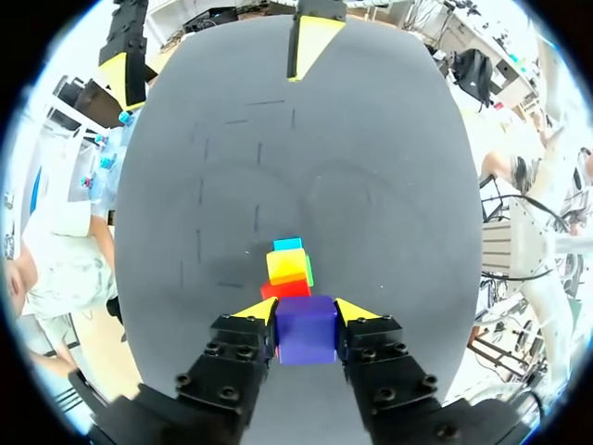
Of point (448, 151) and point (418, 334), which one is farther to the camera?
point (448, 151)

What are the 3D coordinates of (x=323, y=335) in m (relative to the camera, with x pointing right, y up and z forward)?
(0.009, -0.055, 0.088)

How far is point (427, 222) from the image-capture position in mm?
245

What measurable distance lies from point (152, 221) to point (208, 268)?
128 mm

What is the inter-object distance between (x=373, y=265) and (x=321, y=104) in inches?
9.70

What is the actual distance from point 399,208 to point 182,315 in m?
0.354

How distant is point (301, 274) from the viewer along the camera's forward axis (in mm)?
150

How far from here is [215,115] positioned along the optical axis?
9.95 inches

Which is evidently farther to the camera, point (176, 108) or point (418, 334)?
point (176, 108)

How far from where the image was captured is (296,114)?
0.253 metres

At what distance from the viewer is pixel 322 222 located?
0.242m

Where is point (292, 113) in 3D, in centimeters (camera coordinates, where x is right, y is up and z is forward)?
(-1.9, 16.7, 25.3)

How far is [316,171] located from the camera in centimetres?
24.7

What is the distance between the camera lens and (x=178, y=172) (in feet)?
0.802

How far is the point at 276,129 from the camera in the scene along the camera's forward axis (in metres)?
0.251

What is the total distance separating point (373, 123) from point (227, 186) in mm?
233

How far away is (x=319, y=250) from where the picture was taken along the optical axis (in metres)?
0.240

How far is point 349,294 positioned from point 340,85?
12.69 inches

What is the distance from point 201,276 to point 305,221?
16.1 cm

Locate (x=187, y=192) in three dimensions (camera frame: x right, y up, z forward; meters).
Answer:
(-0.170, 0.050, 0.243)
